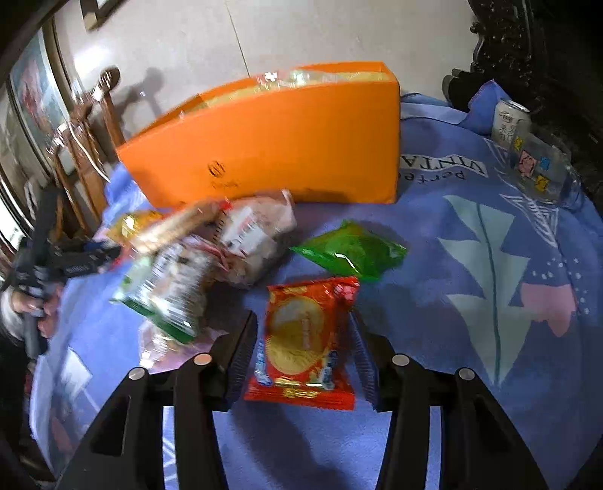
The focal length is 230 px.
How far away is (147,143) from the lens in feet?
0.64

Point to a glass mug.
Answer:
[539, 170]

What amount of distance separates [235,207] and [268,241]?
3.9cm

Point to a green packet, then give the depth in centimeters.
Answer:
(351, 253), 14.1 centimeters

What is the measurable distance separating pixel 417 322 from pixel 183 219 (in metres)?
0.17

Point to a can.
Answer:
[509,121]

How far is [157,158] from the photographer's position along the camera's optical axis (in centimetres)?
21.1

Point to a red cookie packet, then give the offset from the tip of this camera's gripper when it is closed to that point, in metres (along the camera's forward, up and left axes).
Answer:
(302,339), offset (-0.007, -0.009, 0.001)

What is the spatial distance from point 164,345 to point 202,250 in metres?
0.07

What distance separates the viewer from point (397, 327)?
0.13 metres

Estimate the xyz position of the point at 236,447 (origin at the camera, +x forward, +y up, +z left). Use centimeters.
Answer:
(10.2, -11.6, 4.1)

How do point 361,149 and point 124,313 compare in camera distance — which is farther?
point 124,313

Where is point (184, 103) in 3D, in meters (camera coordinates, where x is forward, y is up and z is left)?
(0.303, 0.270, 0.209)

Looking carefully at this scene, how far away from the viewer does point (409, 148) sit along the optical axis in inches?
10.28

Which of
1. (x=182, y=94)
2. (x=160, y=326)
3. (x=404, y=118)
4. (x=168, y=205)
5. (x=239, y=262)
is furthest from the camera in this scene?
(x=182, y=94)

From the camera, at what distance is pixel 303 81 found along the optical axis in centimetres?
14.6

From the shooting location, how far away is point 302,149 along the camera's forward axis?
0.18 metres

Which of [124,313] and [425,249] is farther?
[124,313]

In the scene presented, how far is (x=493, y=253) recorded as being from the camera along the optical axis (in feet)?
0.47

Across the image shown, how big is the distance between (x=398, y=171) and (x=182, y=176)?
0.22m

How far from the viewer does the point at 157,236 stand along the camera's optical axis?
141mm
